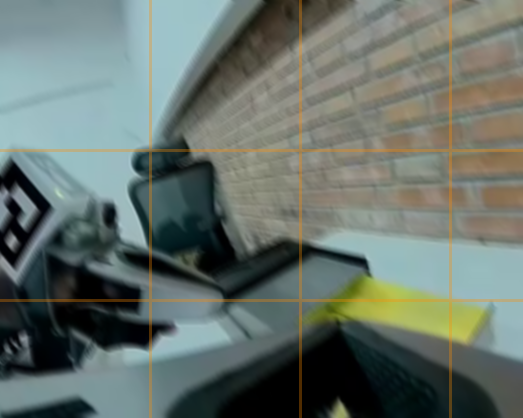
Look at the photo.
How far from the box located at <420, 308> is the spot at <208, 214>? 52.7 inches
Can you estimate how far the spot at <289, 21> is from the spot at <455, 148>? 22.1 inches
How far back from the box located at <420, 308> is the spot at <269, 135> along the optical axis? 25.6 inches
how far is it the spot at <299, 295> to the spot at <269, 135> 26.9 inches
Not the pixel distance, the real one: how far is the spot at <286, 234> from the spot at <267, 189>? 7.7 inches
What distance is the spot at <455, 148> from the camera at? 15.5 inches
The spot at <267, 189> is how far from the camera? 43.7 inches
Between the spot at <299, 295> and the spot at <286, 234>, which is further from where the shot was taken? The spot at <286, 234>
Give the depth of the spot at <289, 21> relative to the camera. 26.1 inches
